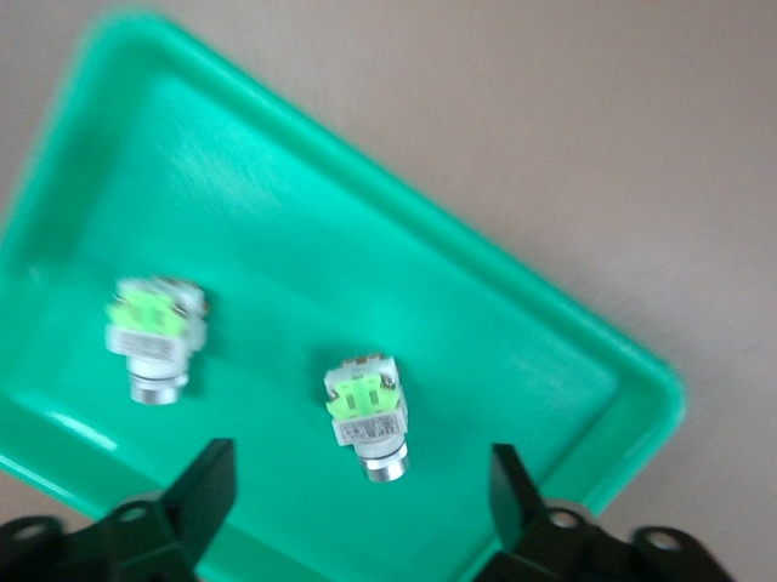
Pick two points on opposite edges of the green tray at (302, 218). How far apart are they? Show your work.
Real size ≈ 30.8 cm
Edge pixels: (19, 199), (490, 524)
Size in pixels = √((490 − 19)² + (524 − 199)²) = 572 px
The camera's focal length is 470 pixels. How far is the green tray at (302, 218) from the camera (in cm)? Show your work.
Depth = focal length × real size ÷ size in pixels = 470 × 30.8 ÷ 572 = 25.3 cm
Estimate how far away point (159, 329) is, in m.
0.230
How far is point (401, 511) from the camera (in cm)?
28.7
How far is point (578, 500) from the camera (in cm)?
26.2
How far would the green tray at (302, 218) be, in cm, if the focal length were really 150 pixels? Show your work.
Depth = focal length × real size ÷ size in pixels = 150 × 30.8 ÷ 572 = 8.1 cm
